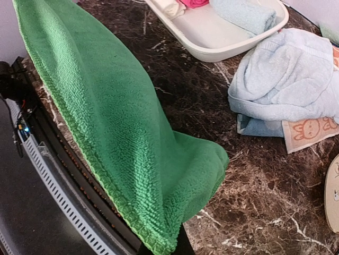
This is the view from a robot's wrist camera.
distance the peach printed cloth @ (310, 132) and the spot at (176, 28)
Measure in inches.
13.4 inches

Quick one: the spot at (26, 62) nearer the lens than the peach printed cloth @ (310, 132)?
no

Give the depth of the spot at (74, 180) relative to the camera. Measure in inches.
14.5 inches

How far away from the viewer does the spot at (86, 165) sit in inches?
14.5 inches

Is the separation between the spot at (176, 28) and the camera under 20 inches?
yes

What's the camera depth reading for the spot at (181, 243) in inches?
2.5 inches

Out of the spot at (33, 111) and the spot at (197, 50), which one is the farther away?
the spot at (33, 111)

